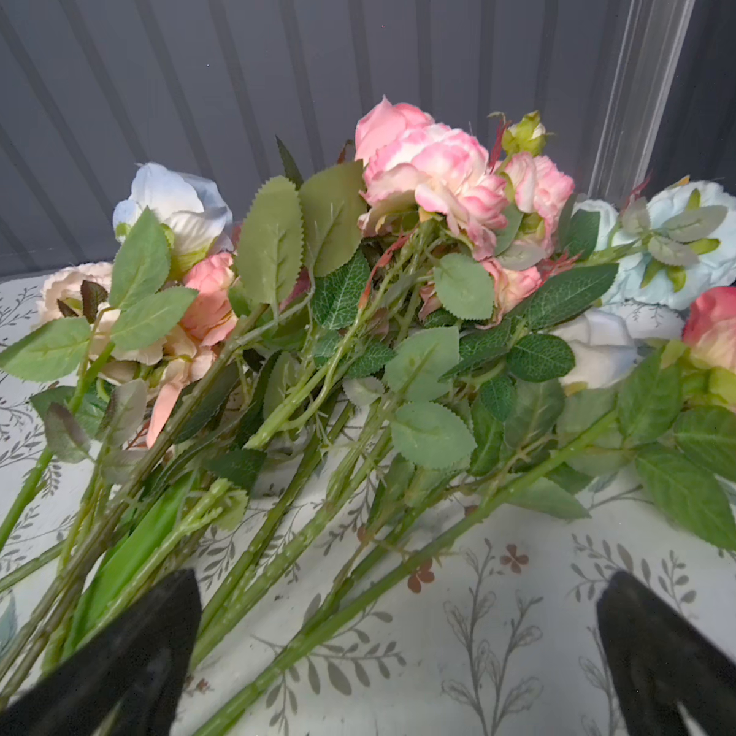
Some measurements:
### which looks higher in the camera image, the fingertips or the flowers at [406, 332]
The flowers at [406, 332] is higher in the camera image.

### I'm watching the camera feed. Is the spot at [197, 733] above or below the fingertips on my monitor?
In the image, the spot at [197, 733] is below the fingertips.

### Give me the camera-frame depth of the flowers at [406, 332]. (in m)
0.229 m, roughly.

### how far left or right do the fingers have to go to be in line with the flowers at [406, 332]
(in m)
Looks like 0.006 m right.

